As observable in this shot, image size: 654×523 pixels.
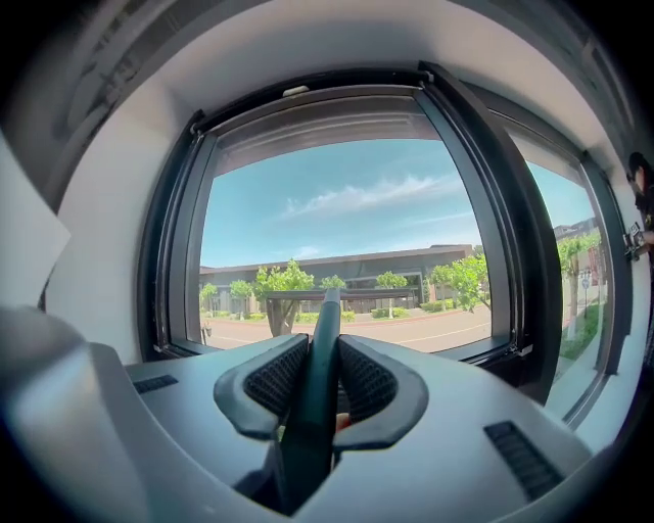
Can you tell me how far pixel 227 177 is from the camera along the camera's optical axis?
0.429 meters

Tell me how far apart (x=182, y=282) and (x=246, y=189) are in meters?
0.333

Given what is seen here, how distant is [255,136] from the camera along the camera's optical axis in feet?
1.455

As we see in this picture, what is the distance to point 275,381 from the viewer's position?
0.211 ft

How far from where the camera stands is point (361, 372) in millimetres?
73

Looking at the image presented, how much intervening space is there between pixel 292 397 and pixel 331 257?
0.883ft

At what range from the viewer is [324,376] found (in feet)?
0.264

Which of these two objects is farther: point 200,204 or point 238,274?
point 200,204

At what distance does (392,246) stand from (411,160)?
236mm

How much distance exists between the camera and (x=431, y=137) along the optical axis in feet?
1.037

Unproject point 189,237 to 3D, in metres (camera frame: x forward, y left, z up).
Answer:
(0.390, 0.418, 0.066)

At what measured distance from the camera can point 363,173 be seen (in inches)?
13.47

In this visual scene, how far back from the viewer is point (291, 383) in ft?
0.255

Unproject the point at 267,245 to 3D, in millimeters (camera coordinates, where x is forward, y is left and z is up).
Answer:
(363, 138, 31)

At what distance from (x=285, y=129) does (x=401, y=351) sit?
24.61 inches

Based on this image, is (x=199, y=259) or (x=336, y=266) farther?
(x=199, y=259)
